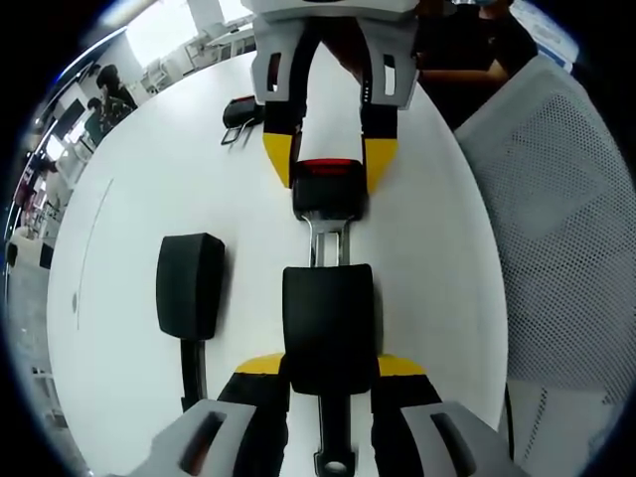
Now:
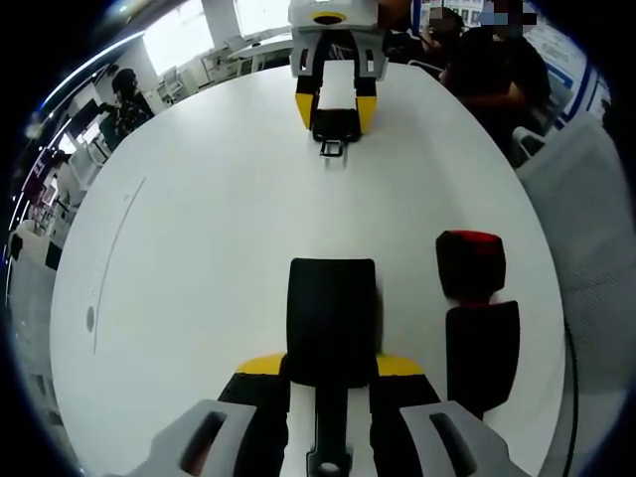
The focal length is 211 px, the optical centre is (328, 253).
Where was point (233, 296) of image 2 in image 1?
[150, 266]
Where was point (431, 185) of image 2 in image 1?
[322, 152]
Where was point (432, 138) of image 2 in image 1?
[347, 105]
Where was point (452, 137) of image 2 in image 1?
hidden
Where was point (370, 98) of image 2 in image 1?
moved
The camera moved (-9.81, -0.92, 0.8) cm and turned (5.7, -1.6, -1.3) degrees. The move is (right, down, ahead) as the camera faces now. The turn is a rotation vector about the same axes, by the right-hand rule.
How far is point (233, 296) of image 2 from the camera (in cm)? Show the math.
Same point in image 1: (150, 266)
Lens distortion: too large to triangulate
Estimated depth ≈ 14.8 cm
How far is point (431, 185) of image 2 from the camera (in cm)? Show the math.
Same point in image 1: (322, 152)
Lens distortion: too large to triangulate
Estimated depth ≈ 17.8 cm
